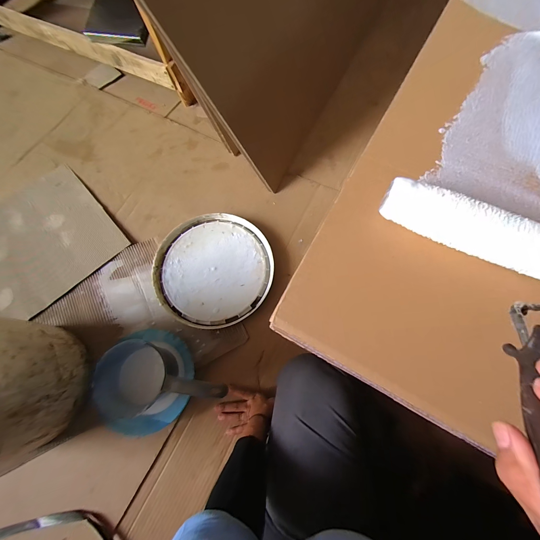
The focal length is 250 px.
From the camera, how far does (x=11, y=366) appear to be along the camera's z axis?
0.373m

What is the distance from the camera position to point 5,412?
394 mm

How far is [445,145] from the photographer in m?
0.386

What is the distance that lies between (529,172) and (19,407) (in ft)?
2.825

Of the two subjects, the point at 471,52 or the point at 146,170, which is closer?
the point at 471,52

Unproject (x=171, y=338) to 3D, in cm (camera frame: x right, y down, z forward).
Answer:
(-24.3, 16.9, 60.8)

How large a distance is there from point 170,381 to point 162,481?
0.742 feet

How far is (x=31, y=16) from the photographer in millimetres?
778

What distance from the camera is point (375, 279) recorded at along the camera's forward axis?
34.0 centimetres

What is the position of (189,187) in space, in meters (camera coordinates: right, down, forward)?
(-0.241, -0.246, 0.741)

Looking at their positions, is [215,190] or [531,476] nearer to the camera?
[531,476]

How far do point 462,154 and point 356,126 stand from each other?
56.4cm

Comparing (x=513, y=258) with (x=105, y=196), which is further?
(x=105, y=196)

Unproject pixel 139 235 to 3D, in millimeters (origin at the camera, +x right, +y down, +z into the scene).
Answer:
(-371, -99, 705)

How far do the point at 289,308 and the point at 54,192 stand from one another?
32.80 inches

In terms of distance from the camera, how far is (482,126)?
394 mm

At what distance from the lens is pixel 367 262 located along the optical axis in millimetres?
340

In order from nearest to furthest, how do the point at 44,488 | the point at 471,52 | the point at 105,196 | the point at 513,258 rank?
the point at 513,258 < the point at 471,52 < the point at 44,488 < the point at 105,196

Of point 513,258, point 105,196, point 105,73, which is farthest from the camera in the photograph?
point 105,73

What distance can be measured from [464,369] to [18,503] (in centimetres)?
84.7

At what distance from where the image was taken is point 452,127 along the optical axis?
15.59 inches

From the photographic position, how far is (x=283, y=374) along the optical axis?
0.484m

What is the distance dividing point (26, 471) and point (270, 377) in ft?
1.754
